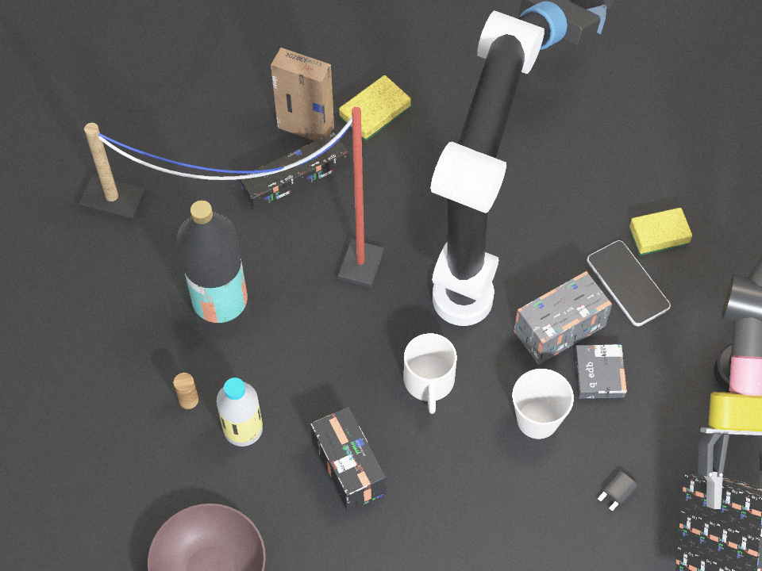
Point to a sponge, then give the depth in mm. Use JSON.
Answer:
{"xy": [377, 106], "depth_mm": 2549}

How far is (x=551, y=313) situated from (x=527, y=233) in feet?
0.676

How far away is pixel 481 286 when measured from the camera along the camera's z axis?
89.50 inches

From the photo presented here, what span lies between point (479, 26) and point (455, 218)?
2.227 ft

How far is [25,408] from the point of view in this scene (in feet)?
7.584

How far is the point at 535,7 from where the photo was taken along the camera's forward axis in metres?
2.323

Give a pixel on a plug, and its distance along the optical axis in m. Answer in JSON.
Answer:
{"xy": [618, 489], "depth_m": 2.226}

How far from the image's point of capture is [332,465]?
2.189 metres

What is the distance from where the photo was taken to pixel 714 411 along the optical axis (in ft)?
6.371

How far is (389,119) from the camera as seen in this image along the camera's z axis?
255.2 centimetres

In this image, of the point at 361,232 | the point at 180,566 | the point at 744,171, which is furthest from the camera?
the point at 744,171

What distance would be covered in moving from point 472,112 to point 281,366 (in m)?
0.528

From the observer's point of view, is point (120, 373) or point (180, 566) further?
point (120, 373)

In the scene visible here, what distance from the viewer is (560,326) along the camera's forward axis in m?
2.291

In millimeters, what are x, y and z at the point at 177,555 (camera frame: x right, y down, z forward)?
(-300, 398, 2189)

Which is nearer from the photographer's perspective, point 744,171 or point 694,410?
point 694,410

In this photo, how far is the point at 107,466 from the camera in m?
2.266

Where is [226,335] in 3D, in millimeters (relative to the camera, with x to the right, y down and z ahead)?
(-247, 79, 2372)

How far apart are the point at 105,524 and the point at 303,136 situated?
75.0 cm
